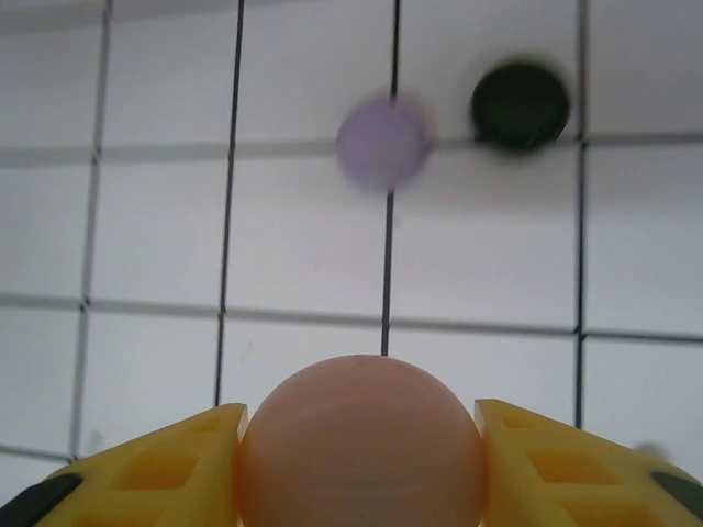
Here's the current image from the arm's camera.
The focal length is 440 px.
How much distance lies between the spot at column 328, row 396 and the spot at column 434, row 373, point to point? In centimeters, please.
Approximately 16.0 cm.
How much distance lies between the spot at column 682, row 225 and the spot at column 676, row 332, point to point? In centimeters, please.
Approximately 5.3 cm.
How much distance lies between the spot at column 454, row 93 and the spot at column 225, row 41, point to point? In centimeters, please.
Approximately 14.9 cm.
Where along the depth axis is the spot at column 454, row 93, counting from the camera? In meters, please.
Approximately 0.241 m.
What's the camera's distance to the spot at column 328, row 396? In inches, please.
Approximately 3.3 in.
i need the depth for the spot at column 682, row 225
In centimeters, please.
Approximately 21.3 cm.
